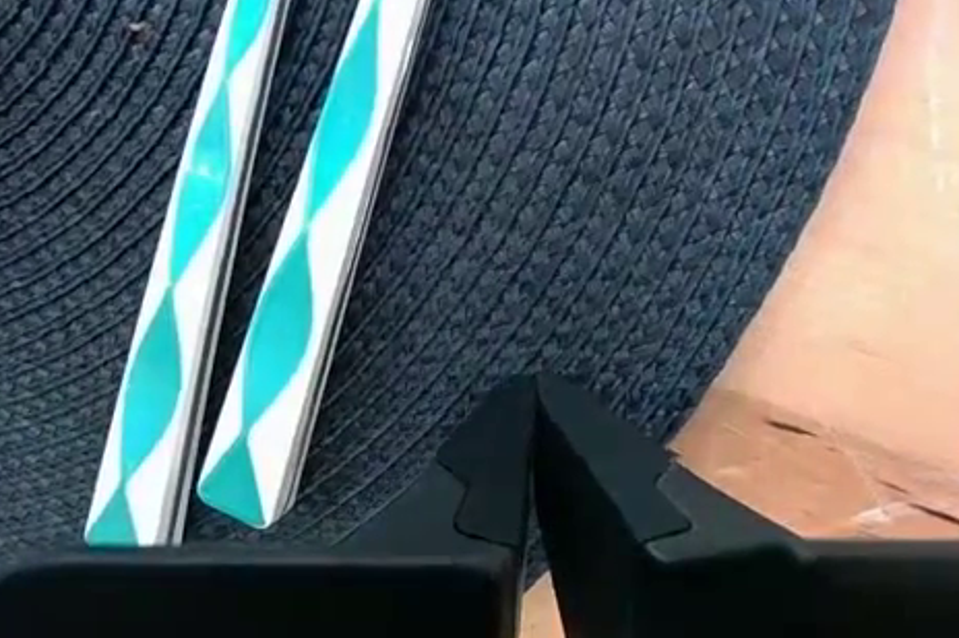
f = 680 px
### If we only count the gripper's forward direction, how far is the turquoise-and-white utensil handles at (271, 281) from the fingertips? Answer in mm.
About 11 millimeters.

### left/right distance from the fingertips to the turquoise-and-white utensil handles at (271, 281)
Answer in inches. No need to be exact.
2 inches to the left.

